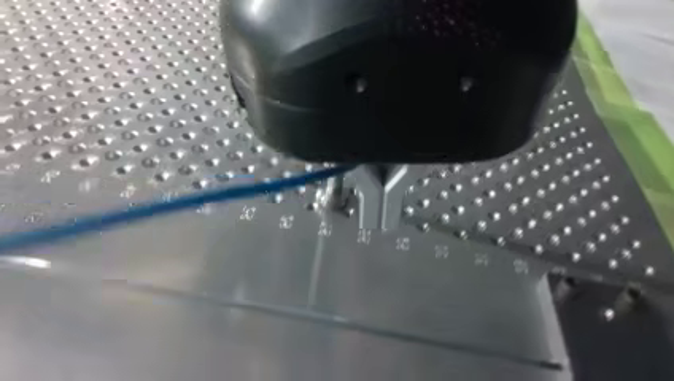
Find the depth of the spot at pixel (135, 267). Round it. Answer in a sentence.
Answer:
The spot at pixel (135, 267) sits 21 cm from the camera.
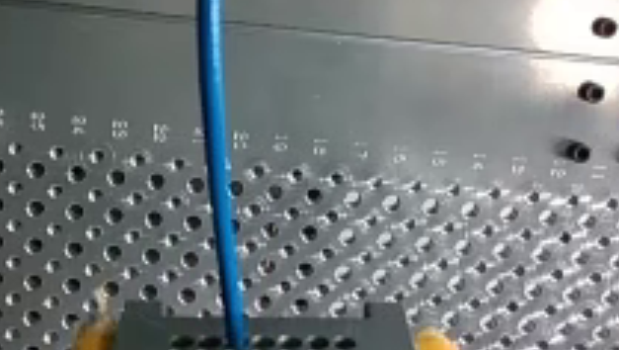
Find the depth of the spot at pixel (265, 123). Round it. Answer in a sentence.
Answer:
The spot at pixel (265, 123) sits 44 cm from the camera.
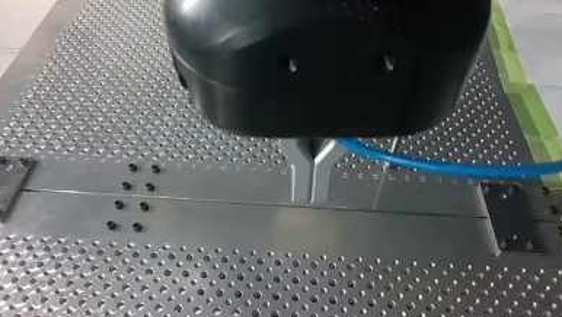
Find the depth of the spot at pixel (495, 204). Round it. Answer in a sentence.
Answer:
The spot at pixel (495, 204) sits 55 cm from the camera.
